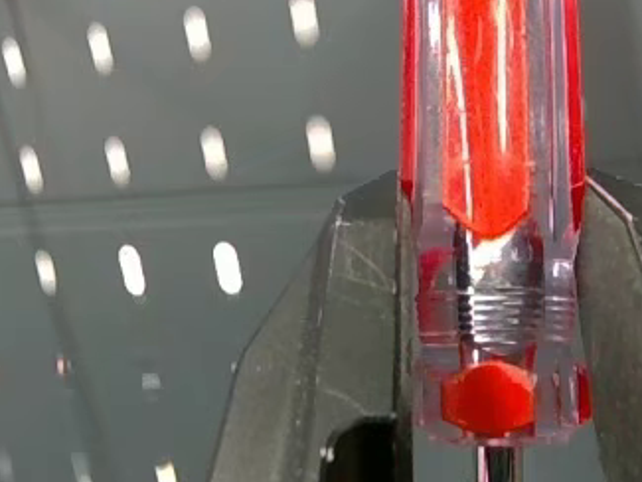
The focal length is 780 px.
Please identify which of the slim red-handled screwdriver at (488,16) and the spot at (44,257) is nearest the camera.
the slim red-handled screwdriver at (488,16)

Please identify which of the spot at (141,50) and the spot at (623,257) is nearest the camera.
the spot at (623,257)

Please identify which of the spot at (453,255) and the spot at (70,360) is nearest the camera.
the spot at (453,255)

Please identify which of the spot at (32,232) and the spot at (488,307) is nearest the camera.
the spot at (488,307)

